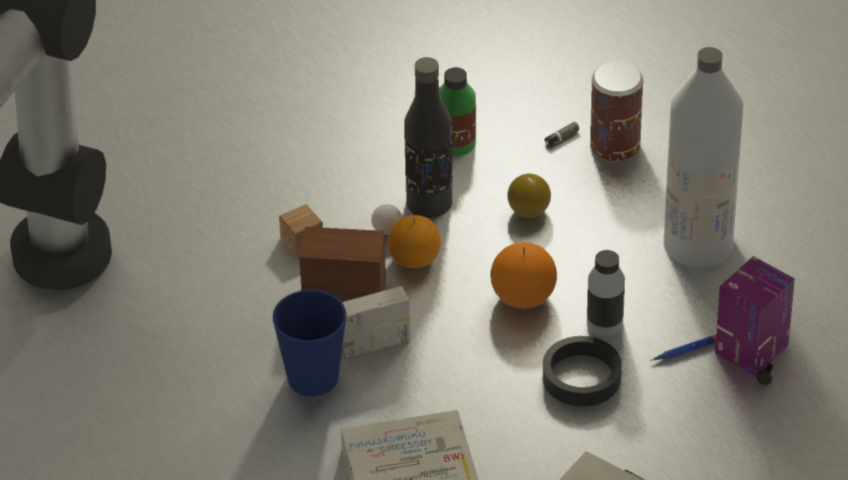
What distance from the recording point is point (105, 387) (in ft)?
12.242

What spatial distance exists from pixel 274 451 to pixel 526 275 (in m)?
0.383

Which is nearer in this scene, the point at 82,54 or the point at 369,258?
the point at 369,258

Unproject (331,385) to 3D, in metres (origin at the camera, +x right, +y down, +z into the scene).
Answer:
(-0.111, 0.175, 3.714)

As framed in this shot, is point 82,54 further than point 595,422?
Yes

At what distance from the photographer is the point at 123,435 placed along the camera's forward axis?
3674 mm

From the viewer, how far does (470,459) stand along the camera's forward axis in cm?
359.0

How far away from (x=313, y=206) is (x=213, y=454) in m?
0.440

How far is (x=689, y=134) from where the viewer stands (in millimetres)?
3719

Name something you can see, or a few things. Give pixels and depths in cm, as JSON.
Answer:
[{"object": "box", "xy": [754, 315], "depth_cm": 366.2}, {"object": "ball", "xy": [529, 195], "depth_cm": 389.5}]

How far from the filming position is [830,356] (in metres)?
3.750

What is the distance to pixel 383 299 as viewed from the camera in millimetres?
3732

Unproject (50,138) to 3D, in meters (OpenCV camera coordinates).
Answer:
(-0.450, -0.122, 3.719)

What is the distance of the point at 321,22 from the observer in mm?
4221

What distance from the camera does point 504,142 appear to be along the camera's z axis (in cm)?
403.9

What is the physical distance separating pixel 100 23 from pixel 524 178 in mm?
690

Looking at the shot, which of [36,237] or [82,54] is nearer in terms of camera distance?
[36,237]

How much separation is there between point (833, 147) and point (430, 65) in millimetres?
579
